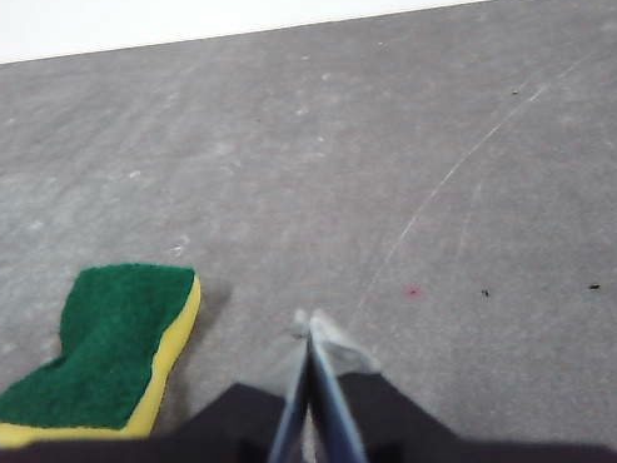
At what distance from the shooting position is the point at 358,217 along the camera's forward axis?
0.369 metres

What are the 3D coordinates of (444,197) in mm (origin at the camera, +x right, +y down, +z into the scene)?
(90, -23, 372)

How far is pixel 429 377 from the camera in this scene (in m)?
0.259

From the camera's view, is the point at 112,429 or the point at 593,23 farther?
the point at 593,23

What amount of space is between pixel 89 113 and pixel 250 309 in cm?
38.8

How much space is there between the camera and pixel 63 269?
14.72 inches

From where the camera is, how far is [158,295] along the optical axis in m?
0.291

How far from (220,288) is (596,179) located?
24.6cm

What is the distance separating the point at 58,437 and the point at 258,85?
0.435 metres

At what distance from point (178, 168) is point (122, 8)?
415 millimetres

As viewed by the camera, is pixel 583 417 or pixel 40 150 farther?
pixel 40 150

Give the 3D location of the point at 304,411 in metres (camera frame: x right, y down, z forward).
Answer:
(-0.001, 0.038, 0.120)

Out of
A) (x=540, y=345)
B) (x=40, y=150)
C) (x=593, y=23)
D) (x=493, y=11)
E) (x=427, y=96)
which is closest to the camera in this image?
(x=540, y=345)

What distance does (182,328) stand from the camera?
288mm

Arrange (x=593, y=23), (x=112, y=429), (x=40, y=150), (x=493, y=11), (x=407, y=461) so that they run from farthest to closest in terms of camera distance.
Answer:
(x=493, y=11) → (x=593, y=23) → (x=40, y=150) → (x=112, y=429) → (x=407, y=461)

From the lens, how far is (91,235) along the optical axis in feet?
1.319

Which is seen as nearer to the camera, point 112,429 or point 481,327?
point 112,429

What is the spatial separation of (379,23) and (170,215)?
42.9 centimetres

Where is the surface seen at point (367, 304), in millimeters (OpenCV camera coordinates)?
(32, 39, 303)

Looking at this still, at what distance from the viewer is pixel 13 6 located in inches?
30.66

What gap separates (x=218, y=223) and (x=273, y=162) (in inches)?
3.33

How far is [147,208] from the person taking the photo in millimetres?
421

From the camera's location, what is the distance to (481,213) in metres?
0.352
